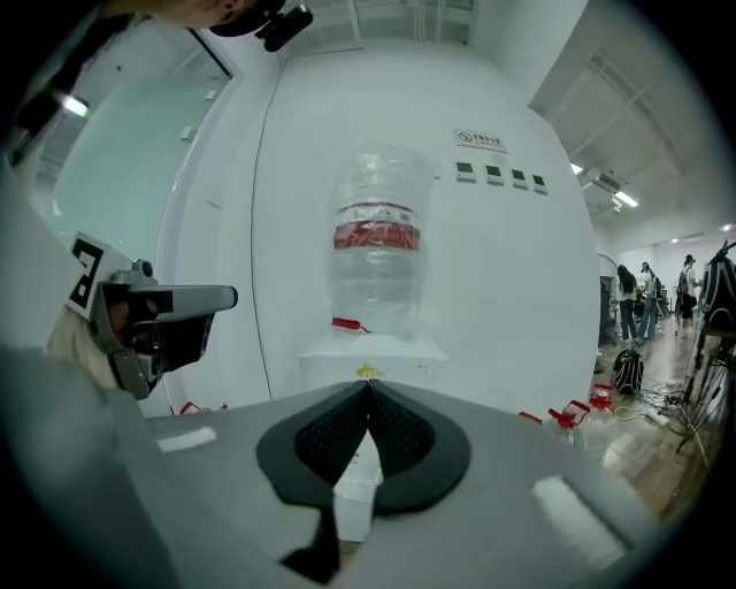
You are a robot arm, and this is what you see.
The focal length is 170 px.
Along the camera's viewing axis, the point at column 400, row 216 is 36.9 cm out.
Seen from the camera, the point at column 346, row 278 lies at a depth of 40.3 cm.
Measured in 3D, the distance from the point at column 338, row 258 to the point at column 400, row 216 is 17.1 cm.
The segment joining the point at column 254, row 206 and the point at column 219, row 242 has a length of 26.3 cm.
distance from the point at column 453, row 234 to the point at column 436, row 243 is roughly 7.9 cm
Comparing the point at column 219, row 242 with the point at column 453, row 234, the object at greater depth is the point at column 219, row 242.
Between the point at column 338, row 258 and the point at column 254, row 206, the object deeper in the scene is the point at column 254, row 206.
